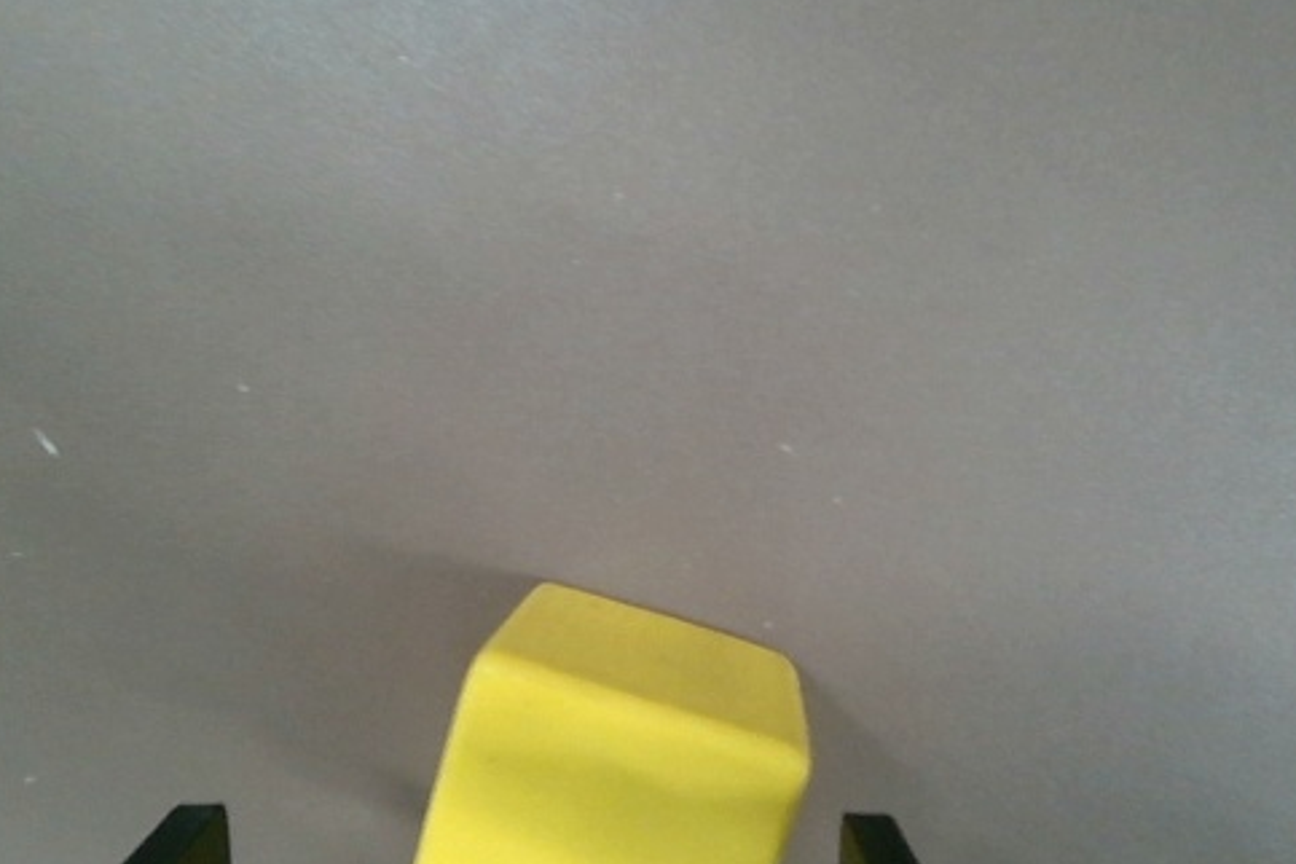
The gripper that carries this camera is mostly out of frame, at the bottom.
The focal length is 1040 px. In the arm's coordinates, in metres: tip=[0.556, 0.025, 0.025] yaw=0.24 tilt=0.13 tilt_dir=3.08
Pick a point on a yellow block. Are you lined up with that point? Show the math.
Yellow block: at (607, 846)
Where the gripper would land: (544, 838)
Error right in the picture ≈ 0.012 m
Error up in the picture ≈ 0.008 m
Picture right, in the arm's axes = (cos(yaw), sin(yaw)) = (cos(0.24), sin(0.24)) = (0.971, 0.238)
Picture up, in the arm's axes = (-sin(yaw), cos(yaw)) = (-0.238, 0.971)
Move = error right × picture right + error up × picture up = 0.012 × (0.971, 0.238) + 0.008 × (-0.238, 0.971) = (0.010, 0.011) m
New position = tip + move = (0.556, 0.025) + (0.010, 0.011) = (0.566, 0.036) m
Length of the move = √(0.010² + 0.011²) = 0.015 m
Lined up (within 0.02 m)? 0.015 < 0.02, so yes
